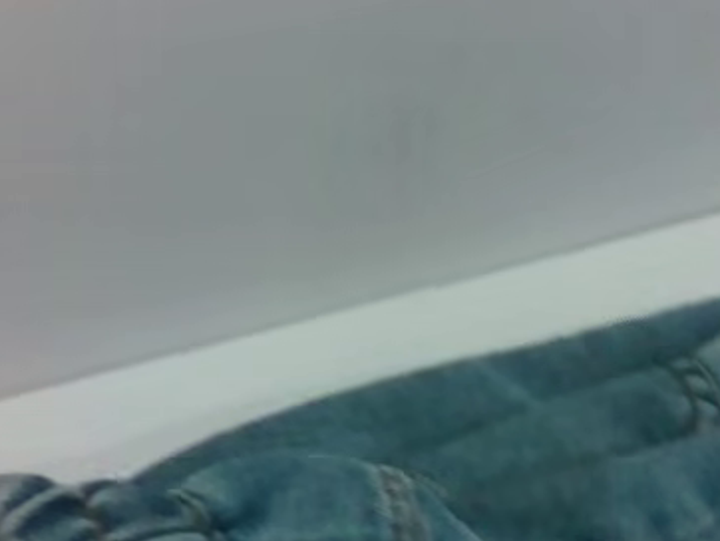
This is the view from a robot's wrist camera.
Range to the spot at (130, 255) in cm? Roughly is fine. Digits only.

31

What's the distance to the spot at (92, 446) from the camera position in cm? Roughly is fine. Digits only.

31

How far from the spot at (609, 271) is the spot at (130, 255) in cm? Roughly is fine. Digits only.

18

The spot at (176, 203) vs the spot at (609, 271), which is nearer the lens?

spot at (176, 203)

